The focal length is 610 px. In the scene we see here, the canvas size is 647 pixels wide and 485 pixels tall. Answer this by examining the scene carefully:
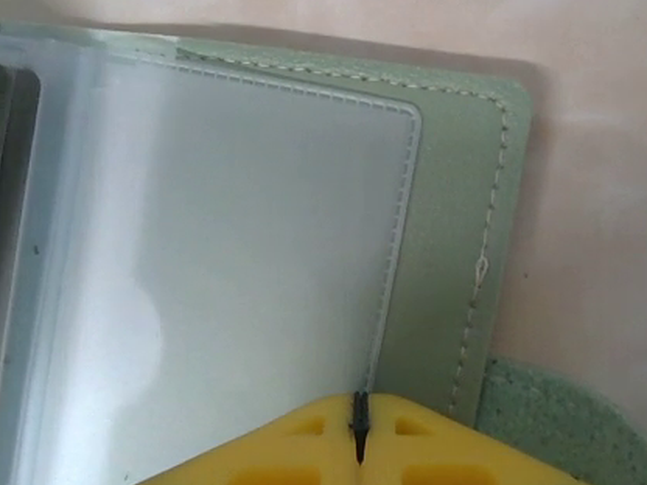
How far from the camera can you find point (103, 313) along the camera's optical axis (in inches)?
4.33

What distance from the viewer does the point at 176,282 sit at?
10.6 centimetres

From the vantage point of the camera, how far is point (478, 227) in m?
0.092

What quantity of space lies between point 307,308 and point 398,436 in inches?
1.08

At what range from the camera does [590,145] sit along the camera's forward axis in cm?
8.8

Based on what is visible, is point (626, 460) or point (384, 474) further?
point (626, 460)

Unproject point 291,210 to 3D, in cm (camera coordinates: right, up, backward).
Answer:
(-0.5, 0.5, -9.9)

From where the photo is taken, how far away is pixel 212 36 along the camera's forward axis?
10.7 centimetres

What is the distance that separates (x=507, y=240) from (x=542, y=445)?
0.031 meters

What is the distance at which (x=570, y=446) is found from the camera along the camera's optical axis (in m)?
0.091

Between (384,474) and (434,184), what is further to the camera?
(434,184)

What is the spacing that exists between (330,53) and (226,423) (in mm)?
64

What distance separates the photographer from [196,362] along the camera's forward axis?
0.105 meters

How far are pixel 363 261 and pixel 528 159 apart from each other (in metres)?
0.030

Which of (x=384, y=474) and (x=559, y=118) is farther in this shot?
(x=559, y=118)

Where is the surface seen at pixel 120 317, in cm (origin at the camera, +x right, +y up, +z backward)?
(-3.5, -1.3, -10.9)

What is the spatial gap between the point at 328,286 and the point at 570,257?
0.122ft

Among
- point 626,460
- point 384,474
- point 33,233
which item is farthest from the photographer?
point 33,233

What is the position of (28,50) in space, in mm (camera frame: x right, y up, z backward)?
(-54, 35, -113)

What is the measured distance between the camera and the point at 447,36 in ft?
0.308

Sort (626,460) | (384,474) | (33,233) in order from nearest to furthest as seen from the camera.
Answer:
1. (384,474)
2. (626,460)
3. (33,233)

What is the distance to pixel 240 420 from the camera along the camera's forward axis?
10.4cm
